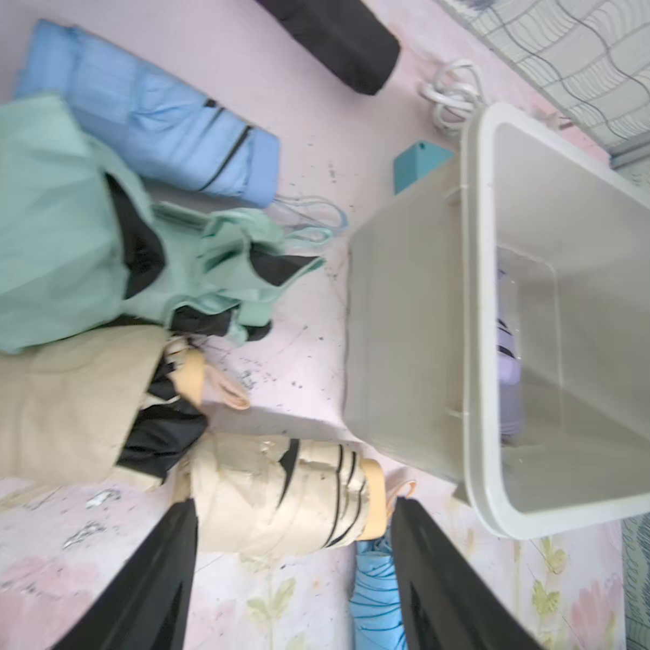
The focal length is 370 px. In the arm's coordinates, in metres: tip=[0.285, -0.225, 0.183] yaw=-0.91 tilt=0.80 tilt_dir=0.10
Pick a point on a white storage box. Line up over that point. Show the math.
White storage box: pixel (527, 208)
Going straight down, the gripper lands at: (185, 451)
Error right in the image ≈ 0.244 m
Error up in the image ≈ 0.164 m
Image right, in the arm's axes = (cos(yaw), sin(yaw)) = (cos(-0.91), sin(-0.91)) = (0.614, -0.790)
Image up, in the arm's axes = (-sin(yaw), cos(yaw)) = (0.790, 0.614)
Move = error right × image right + error up × image up = 0.244 × (0.614, -0.790) + 0.164 × (0.790, 0.614) = (0.279, -0.092) m
New position = tip + move = (0.285, -0.225) + (0.279, -0.092) = (0.564, -0.317) m
Length of the move = √(0.279² + (-0.092)²) = 0.294 m
Lined up before the move (within 0.02 m)? 0.294 ≥ 0.02, so no
